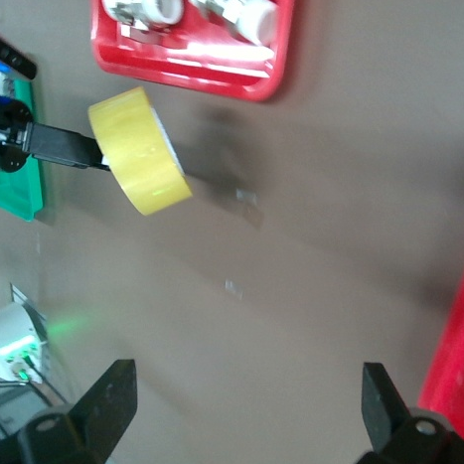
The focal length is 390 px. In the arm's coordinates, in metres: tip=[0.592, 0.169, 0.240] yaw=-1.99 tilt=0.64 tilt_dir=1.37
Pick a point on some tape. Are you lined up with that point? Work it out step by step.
Tape: pixel (142, 148)
Where the gripper would land, going straight down: (419, 239)
Error right in the picture ≈ -0.198 m
Error up in the picture ≈ 0.087 m
Picture right, in the arm's axes = (cos(yaw), sin(yaw)) = (cos(-1.99), sin(-1.99)) = (-0.407, -0.913)
Picture up, in the arm's axes = (-sin(yaw), cos(yaw)) = (0.913, -0.407)
Move = error right · picture right + error up · picture up = -0.198 · (-0.407, -0.913) + 0.087 · (0.913, -0.407) = (0.160, 0.145) m
Target = tip + move = (0.592, 0.169) + (0.160, 0.145) = (0.752, 0.314) m
Length of the move = √(0.160² + 0.145²) = 0.216 m
Lined up (within 0.02 m)? 0.216 ≥ 0.02, so no
